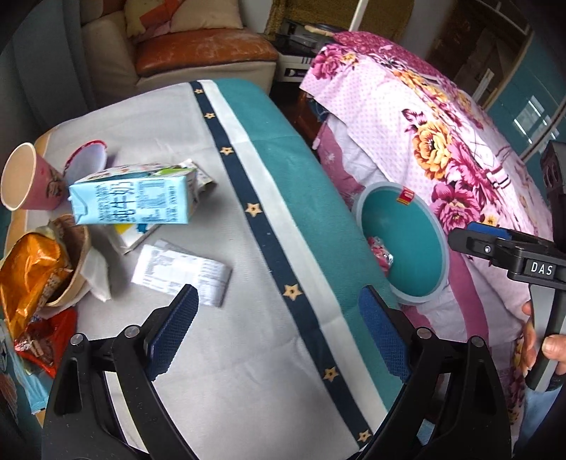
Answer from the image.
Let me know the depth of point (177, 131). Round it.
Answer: Approximately 10in.
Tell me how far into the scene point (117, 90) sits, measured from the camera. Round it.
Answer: About 22in from the camera.
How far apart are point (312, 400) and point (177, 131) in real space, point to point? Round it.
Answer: roughly 14in
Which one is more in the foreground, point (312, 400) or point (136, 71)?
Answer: The nearer one is point (312, 400).
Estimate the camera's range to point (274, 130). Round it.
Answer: 11in from the camera.
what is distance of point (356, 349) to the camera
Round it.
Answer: 7in.
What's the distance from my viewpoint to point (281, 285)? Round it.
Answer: That's 8in.
